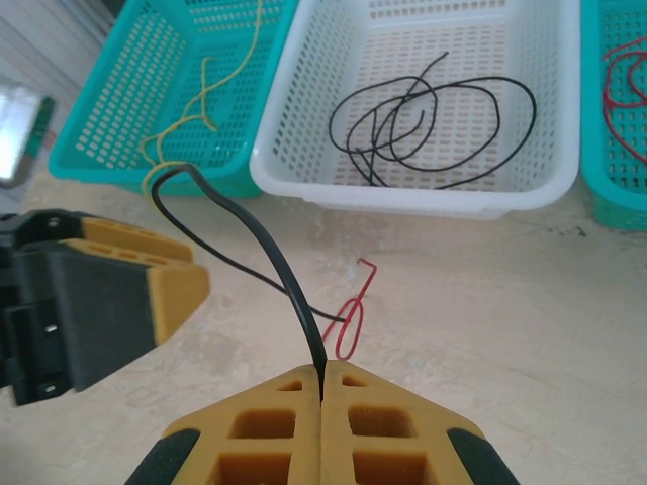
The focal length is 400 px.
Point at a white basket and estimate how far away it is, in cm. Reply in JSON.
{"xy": [347, 45], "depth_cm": 50.2}
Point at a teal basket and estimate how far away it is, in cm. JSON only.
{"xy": [145, 78], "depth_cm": 55.5}
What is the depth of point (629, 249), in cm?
34.4
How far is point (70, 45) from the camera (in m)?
0.716
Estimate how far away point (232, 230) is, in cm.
47.1
